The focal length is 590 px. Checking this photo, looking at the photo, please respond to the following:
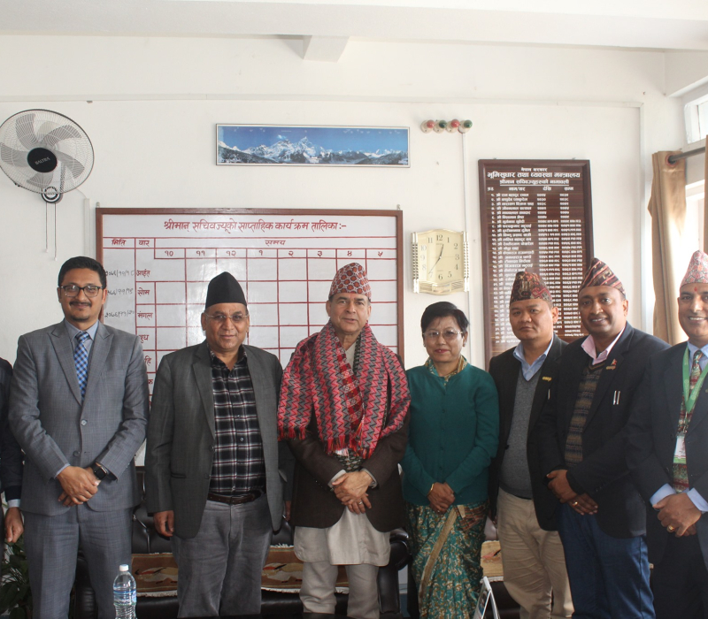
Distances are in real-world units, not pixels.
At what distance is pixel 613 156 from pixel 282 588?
3298 mm

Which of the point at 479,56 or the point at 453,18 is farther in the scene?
the point at 479,56

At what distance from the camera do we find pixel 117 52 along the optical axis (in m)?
3.58

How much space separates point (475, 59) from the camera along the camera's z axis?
3809 mm

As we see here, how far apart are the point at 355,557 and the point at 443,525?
0.38 metres

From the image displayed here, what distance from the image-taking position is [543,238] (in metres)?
3.80

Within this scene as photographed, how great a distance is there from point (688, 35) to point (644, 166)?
0.92m

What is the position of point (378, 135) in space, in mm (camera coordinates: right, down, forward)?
(152, -1089, 3711)

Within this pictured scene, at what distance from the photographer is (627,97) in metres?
3.90

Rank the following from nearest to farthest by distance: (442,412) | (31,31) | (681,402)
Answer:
(681,402)
(442,412)
(31,31)

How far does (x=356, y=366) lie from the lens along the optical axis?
253 cm

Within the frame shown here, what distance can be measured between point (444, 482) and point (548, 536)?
49cm

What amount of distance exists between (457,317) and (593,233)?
5.84 feet

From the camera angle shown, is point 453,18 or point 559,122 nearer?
point 453,18

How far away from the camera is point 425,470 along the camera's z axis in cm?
249

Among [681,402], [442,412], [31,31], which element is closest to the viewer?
[681,402]

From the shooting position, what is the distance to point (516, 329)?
2.64 m

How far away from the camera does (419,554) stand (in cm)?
244

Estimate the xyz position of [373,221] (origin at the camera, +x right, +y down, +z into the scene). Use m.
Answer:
(0.12, -0.55, 3.70)

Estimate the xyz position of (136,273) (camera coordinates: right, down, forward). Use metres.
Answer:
(-1.30, -0.21, 3.55)

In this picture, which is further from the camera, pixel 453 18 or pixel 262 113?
pixel 262 113

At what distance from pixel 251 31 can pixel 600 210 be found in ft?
7.95

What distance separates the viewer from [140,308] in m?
3.55
